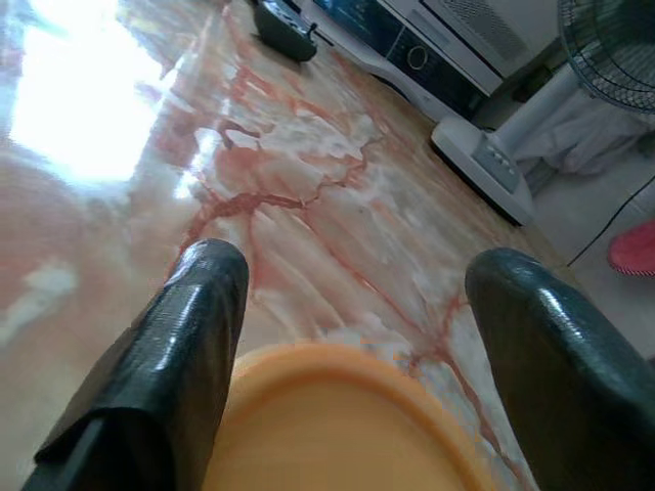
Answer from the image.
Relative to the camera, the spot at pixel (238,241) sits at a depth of 24.5 cm.
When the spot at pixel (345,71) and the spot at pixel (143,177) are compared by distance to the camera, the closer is the spot at pixel (143,177).
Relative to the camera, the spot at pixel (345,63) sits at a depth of 69.8 cm.
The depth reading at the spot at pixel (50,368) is 14.0 cm.
